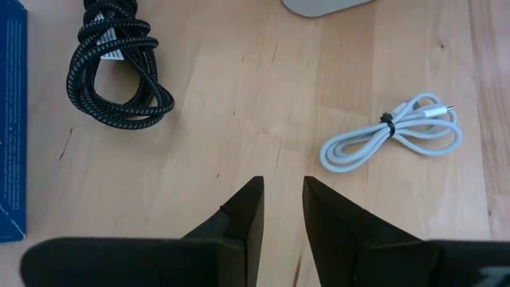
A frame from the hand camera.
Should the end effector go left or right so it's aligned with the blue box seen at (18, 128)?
left
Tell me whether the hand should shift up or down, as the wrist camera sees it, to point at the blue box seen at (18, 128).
up
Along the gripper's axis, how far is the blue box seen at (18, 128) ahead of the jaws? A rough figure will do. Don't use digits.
fifty-six millimetres
